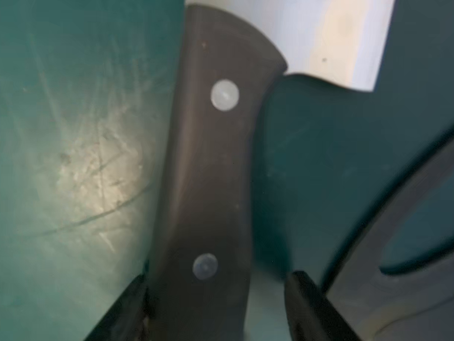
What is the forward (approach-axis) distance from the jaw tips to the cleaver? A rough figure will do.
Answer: 19 mm
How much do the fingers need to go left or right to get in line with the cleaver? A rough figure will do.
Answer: 17 mm right
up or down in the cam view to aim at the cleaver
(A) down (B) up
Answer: B
